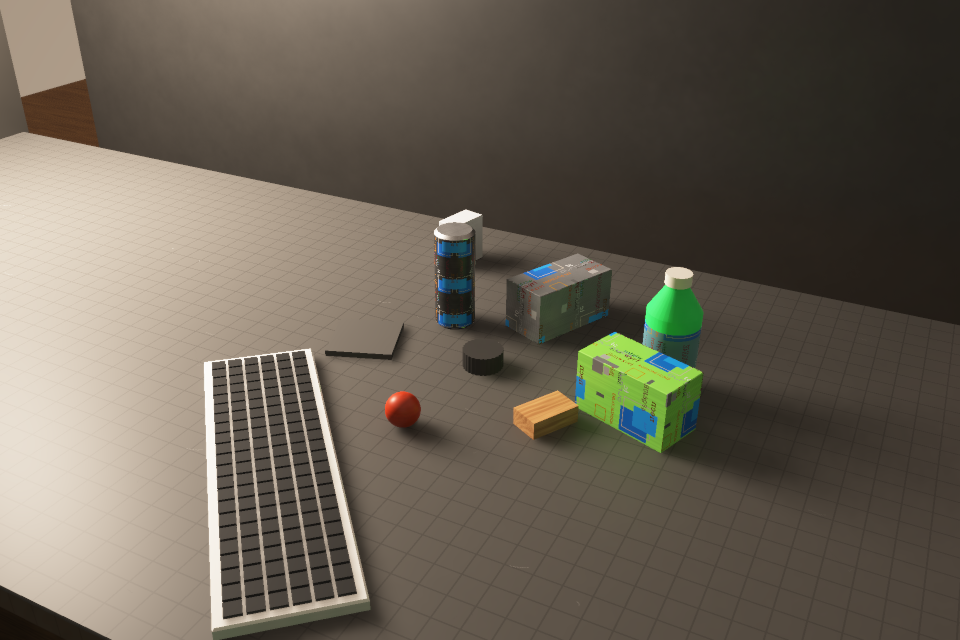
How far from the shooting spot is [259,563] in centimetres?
82.0

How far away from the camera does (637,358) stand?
101.5 centimetres

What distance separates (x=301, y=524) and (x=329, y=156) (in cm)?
113.2

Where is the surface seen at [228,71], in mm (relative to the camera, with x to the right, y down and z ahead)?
(-512, -506, 1886)

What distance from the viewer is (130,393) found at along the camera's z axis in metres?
1.083

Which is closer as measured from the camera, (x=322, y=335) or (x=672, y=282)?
(x=672, y=282)

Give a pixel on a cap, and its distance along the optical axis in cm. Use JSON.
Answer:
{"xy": [482, 357], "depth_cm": 111.5}

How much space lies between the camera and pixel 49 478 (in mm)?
945

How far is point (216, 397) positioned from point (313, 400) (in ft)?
0.360

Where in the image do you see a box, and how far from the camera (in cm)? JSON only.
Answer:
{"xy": [638, 390], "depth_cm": 98.2}

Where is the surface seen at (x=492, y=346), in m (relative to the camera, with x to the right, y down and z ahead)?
(0.015, 0.033, 1.138)

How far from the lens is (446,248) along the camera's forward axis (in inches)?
45.78

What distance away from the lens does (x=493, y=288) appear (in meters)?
1.328

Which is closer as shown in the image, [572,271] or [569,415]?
[569,415]

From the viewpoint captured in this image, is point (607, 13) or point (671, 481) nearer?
point (671, 481)

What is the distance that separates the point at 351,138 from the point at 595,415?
0.980 m

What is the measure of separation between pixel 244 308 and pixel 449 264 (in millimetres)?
305

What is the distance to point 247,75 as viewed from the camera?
1.868 meters

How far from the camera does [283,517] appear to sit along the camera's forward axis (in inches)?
34.26
